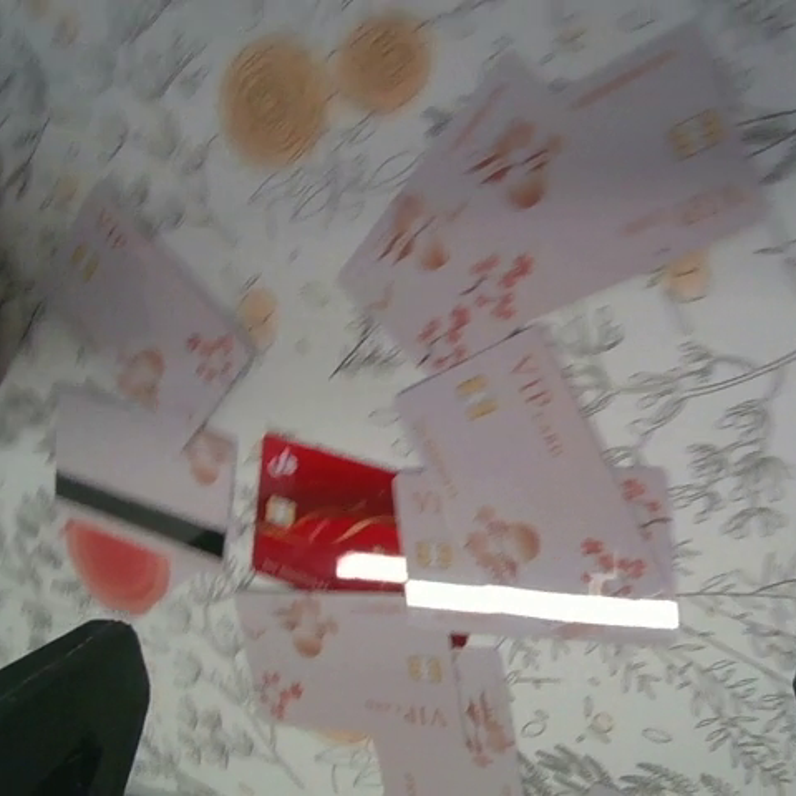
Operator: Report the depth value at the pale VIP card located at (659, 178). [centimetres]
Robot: Its depth is about 18.7 centimetres.
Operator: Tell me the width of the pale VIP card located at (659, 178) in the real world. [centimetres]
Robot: Roughly 5.4 centimetres.
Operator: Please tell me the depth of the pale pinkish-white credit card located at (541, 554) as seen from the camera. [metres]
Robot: 0.218 metres or so.
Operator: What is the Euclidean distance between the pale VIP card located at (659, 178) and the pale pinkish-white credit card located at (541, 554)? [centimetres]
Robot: 11.3 centimetres
